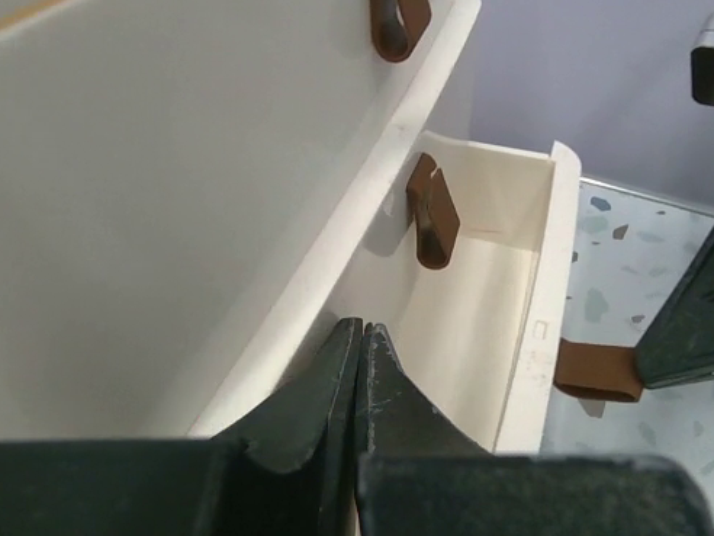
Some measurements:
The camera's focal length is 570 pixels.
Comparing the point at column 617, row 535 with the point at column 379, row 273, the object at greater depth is the point at column 379, row 273.
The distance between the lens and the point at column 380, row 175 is 0.172 m.
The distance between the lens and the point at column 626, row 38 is 0.371 m.
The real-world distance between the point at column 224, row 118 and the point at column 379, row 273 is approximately 0.087 m.
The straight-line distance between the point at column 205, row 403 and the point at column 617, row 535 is 0.104 m.
